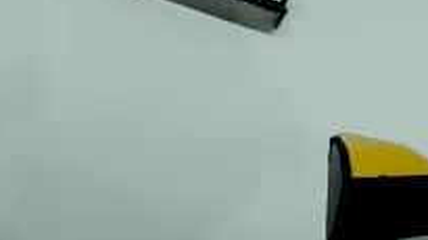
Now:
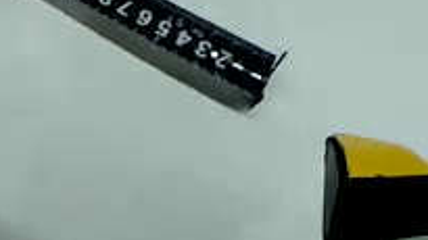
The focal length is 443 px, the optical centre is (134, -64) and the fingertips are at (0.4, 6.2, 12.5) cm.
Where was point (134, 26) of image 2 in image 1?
out of view
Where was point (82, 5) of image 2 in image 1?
out of view
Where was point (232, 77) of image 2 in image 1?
[257, 1]
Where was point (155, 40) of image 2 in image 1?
out of view
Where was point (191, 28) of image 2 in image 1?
out of view
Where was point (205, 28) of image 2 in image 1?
out of view
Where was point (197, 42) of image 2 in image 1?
out of view
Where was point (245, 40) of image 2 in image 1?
out of view
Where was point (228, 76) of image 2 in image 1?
[253, 1]
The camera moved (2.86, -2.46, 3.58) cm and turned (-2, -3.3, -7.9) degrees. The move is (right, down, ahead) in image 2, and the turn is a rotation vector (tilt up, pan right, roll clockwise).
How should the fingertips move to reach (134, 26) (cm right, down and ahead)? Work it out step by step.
In image 1: out of view, so can't triangulate
Depth ~ 19.6 cm
Right of the camera = (x - centre x) * depth / focal length = (134 - 134) * 19.6 / 443 = 0.0 cm
Down from the camera = (y - centre y) * depth / focal length = (26 - (-64)) * 19.6 / 443 = 4.0 cm
From the fingertips = (right, down, depth) - fingertips = (0.0, 4.0, 19.6) - (0.4, 6.2, 12.5) = (-0.4, -2.2, 7.1) cm
Would the fingertips close on that exact spot? no
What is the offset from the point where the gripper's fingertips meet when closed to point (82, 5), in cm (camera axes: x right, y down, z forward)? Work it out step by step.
In image 1: out of view, so can't triangulate
Depth ~ 20.3 cm
Right of the camera = (x - centre x) * depth / focal length = (82 - 134) * 20.3 / 443 = -2.4 cm
Down from the camera = (y - centre y) * depth / focal length = (5 - (-64)) * 20.3 / 443 = 3.2 cm
From the fingertips = (right, down, depth) - fingertips = (-2.4, 3.2, 20.3) - (0.4, 6.2, 12.5) = (-2.8, -3.0, 7.8) cm
Would the fingertips close on that exact spot? no
